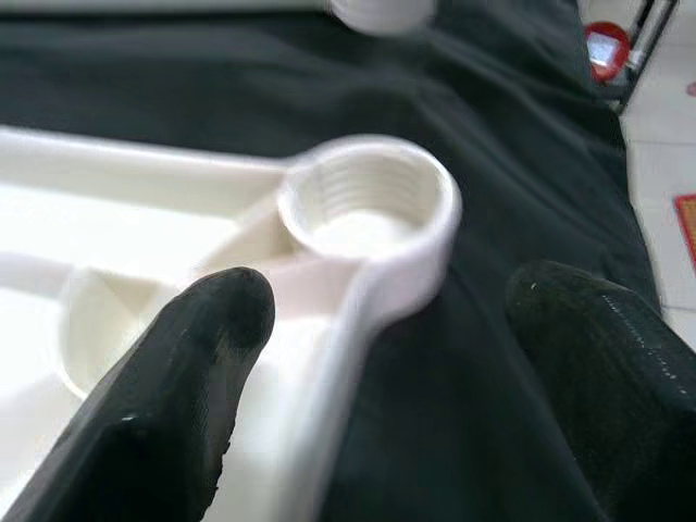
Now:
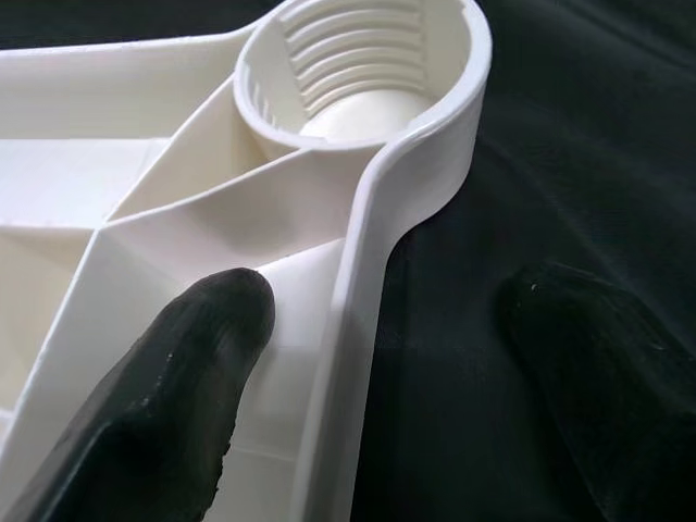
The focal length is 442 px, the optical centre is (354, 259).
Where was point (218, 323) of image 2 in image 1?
on the gripper
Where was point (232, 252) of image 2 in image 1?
hidden
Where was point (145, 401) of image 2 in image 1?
on the gripper
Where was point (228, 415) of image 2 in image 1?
on the gripper
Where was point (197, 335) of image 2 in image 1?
on the gripper
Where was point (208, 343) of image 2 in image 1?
on the gripper
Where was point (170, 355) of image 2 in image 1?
on the gripper
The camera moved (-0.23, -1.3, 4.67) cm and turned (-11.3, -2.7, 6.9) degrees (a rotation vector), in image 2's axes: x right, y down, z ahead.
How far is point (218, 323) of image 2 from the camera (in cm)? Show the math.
Same point in image 1: it moves with the camera, so can't triangulate
Depth ~ 7.2 cm
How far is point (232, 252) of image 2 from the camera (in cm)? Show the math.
Same point in image 1: hidden, so can't triangulate
Depth ~ 11.1 cm
